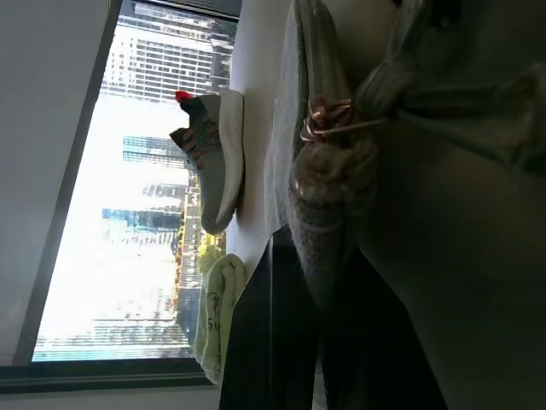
Operator: Which one is more distant from the lens: point column 300, row 19 or point column 110, row 22? Reply in plain English.
Robot: Point column 110, row 22 is more distant.
Operator: how far is point column 292, row 301 from point column 531, row 89 in real life
Measure in cm. A rough figure will do. Reply in plain English.
Robot: Close to 6 cm.
Operator: how far point column 351, row 131 from point column 303, row 135
Measure in cm. A rough figure will do. Reply in plain English.
Robot: Straight line: 1 cm.
